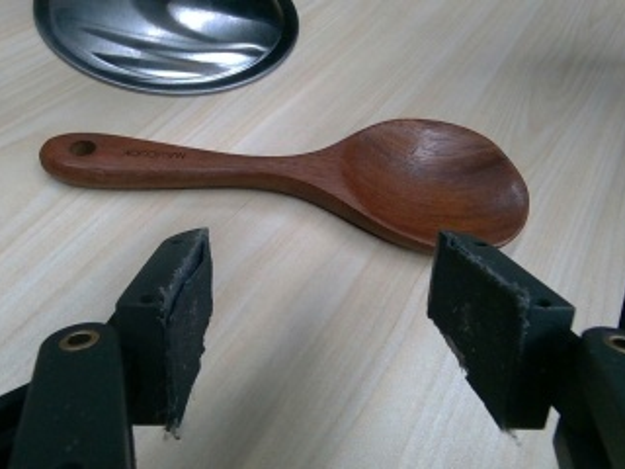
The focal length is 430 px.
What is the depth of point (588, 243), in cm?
21.0
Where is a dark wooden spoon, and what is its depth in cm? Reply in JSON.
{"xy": [311, 176], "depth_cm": 18.3}
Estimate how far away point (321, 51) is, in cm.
25.2
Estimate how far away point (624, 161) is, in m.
0.248
